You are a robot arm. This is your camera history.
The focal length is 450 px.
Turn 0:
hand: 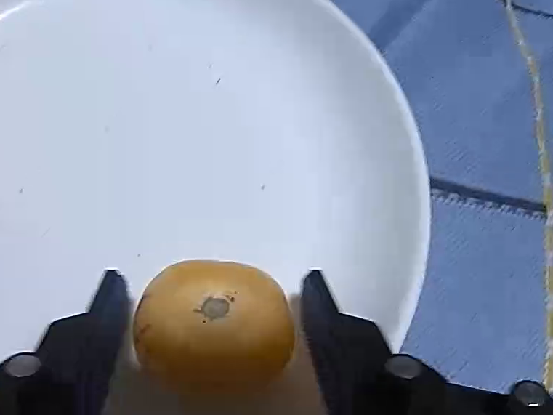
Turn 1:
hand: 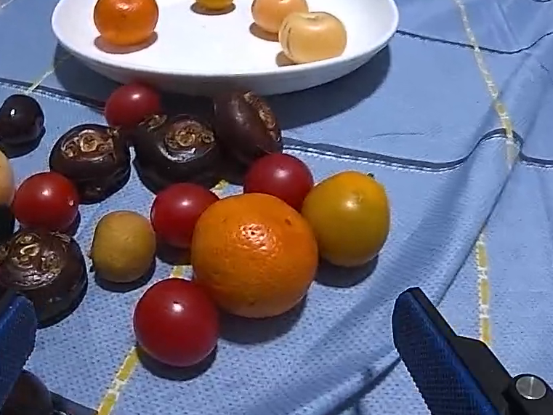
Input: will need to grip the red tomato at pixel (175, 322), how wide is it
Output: 1.2 inches
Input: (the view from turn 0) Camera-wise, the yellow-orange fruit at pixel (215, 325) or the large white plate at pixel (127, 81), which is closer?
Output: the yellow-orange fruit
